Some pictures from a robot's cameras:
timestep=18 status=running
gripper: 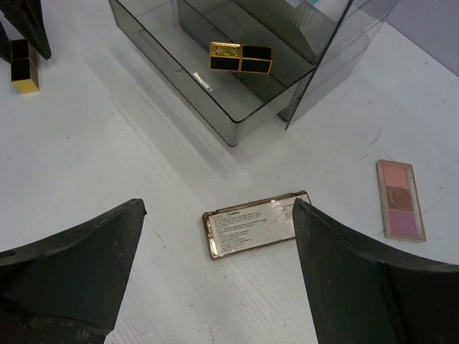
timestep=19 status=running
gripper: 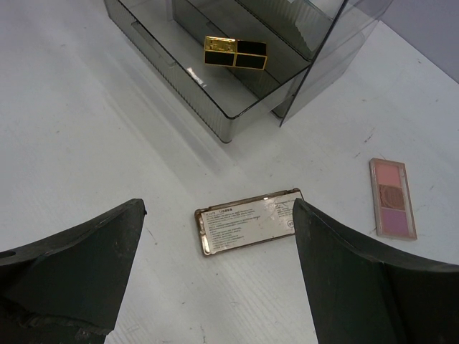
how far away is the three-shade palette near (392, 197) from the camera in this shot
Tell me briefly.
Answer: The three-shade palette near (392, 197) sits 355 mm from the camera.
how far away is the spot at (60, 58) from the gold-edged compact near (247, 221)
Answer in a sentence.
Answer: The gold-edged compact near (247, 221) and the spot at (60, 58) are 337 mm apart.
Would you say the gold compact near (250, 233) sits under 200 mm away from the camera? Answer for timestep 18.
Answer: Nope
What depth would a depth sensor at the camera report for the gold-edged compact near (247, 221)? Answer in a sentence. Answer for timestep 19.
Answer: The gold-edged compact near (247, 221) has a depth from the camera of 312 mm.
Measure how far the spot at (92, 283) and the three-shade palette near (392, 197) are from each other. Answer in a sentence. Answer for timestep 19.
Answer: The actual distance between the spot at (92, 283) and the three-shade palette near (392, 197) is close to 364 mm.
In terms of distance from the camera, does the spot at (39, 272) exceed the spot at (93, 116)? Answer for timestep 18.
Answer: Nope
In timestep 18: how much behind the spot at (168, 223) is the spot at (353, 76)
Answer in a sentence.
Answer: Behind the spot at (168, 223), at a greater camera distance, sits the spot at (353, 76), by 132 mm.
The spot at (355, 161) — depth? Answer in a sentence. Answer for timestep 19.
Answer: In camera coordinates, the spot at (355, 161) has a depth of 378 mm.
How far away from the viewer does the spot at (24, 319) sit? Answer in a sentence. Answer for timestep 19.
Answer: Seen from the camera, the spot at (24, 319) lies at a depth of 66 mm.
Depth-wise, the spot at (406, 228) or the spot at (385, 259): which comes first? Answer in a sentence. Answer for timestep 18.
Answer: For the spot at (406, 228) versus the spot at (385, 259), closer to the camera is the spot at (385, 259).
